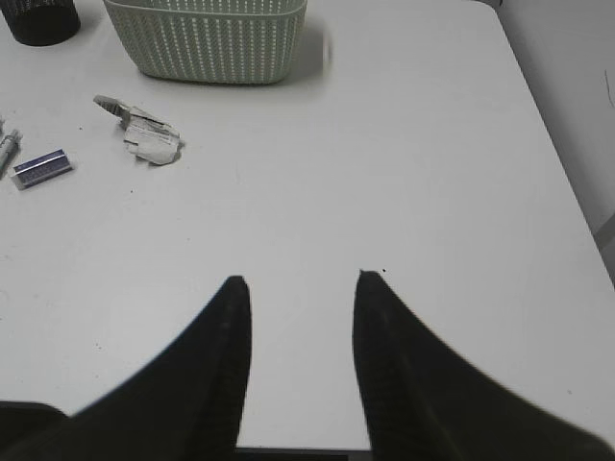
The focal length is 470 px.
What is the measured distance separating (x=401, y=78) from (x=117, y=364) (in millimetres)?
405

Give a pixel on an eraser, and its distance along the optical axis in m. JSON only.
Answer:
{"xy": [41, 168], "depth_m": 0.415}

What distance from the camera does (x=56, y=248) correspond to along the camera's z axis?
1.244 feet

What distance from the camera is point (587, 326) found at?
1.178 feet

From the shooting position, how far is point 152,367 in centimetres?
7.8

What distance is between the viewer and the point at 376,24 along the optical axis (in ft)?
1.97

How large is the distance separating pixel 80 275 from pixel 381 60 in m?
0.39

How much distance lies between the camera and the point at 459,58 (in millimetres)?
561

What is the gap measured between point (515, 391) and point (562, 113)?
1.064 ft

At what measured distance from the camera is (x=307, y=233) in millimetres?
397

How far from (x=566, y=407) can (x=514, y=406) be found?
1.024 feet

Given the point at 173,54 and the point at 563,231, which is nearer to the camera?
the point at 563,231

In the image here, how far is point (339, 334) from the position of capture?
0.34 m

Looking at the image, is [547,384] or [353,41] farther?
[353,41]

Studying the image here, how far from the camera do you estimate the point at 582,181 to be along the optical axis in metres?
0.46

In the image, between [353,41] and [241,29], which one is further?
[353,41]

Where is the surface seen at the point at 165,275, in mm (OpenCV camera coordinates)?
(-112, 49, 368)

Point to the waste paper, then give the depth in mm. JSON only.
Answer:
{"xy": [145, 134], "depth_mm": 453}

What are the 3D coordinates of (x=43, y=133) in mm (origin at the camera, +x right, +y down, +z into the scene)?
(-256, -76, 458)

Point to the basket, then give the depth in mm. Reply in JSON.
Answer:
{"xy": [207, 39], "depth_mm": 459}
